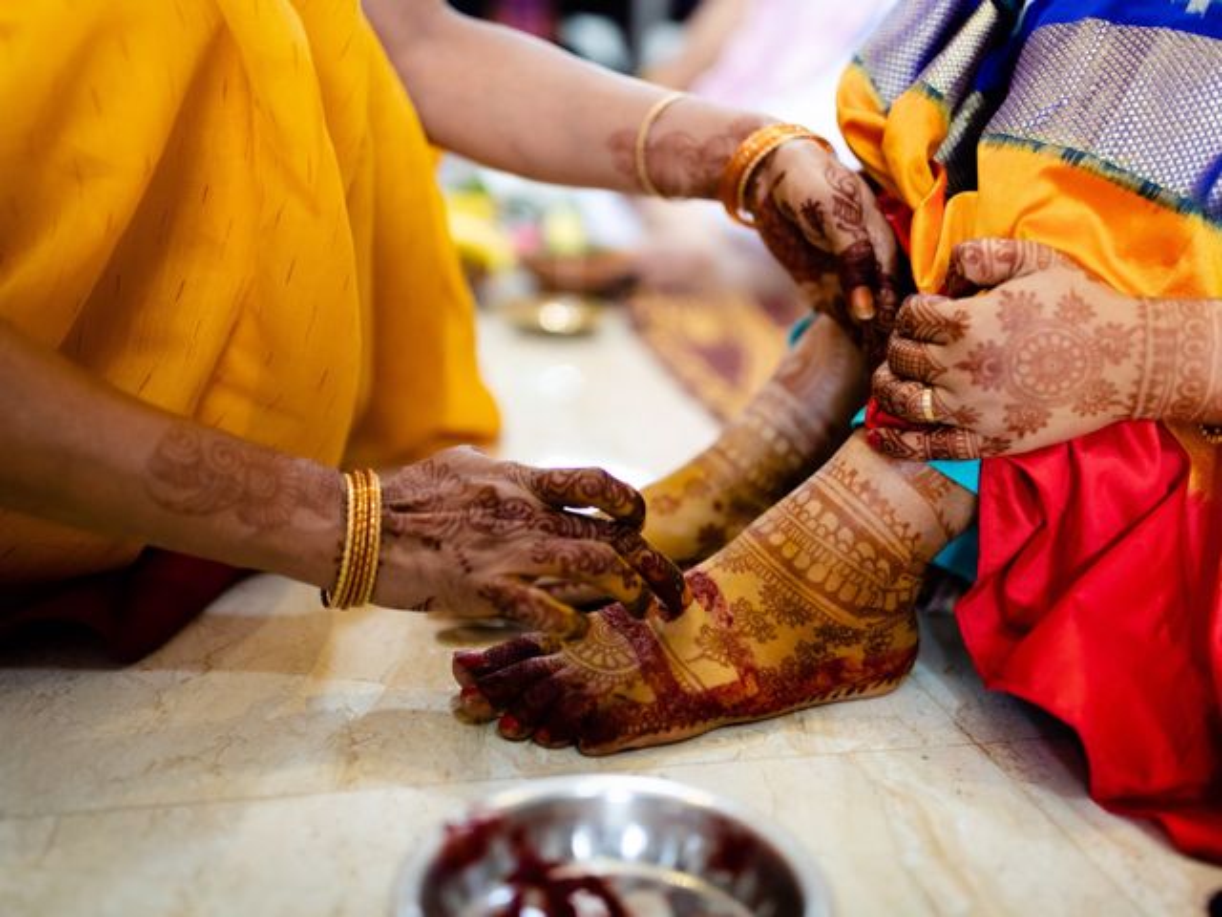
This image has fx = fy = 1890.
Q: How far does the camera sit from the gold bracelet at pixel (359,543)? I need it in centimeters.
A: 86.9
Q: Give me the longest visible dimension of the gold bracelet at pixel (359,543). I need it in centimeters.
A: 6.3
